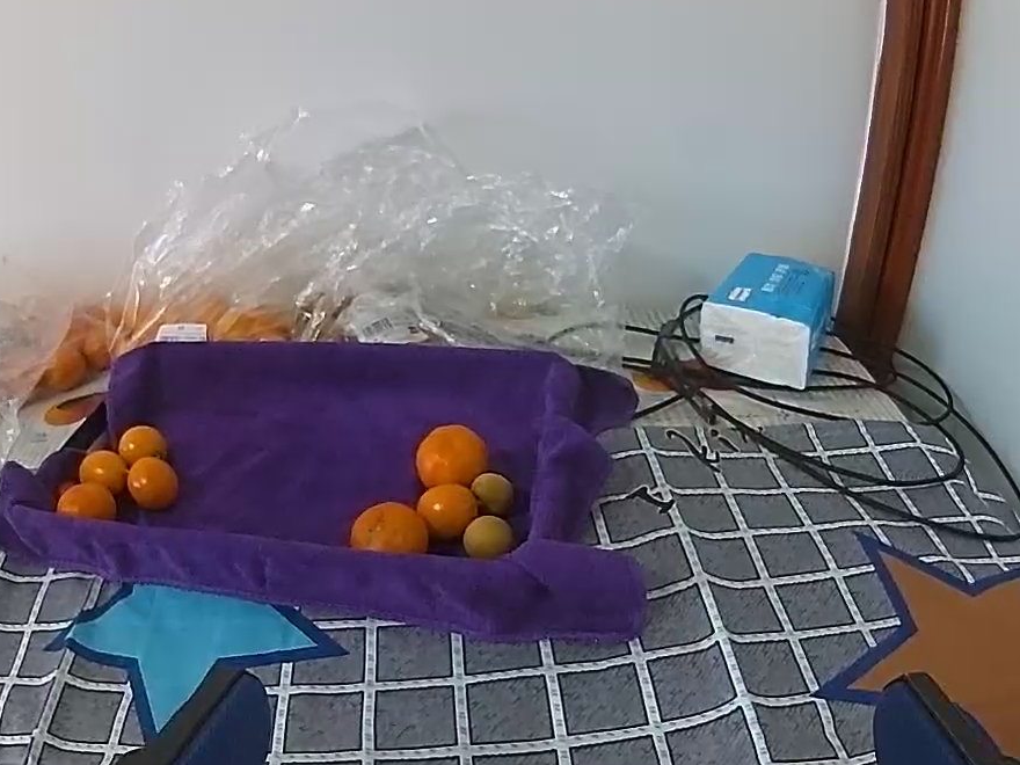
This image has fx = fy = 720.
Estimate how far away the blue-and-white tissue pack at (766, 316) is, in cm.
54.7
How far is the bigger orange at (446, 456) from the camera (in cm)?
41.0
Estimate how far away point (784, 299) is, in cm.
53.7
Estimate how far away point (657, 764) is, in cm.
28.9
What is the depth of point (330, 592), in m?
0.340
